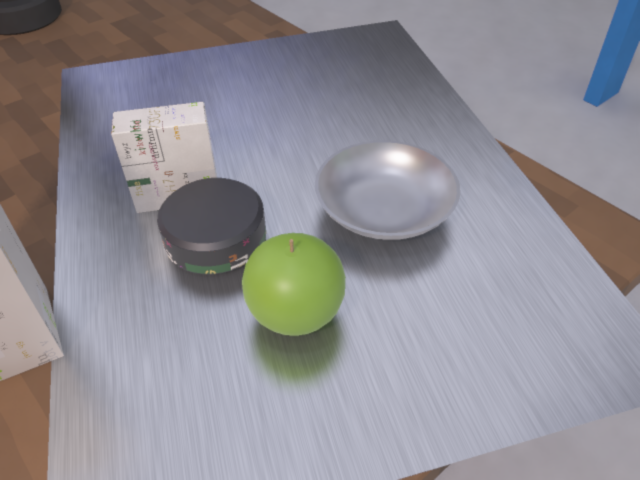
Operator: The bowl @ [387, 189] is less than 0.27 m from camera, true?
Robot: Nope
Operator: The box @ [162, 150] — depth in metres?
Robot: 0.477
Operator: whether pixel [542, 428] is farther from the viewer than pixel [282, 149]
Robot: Nope
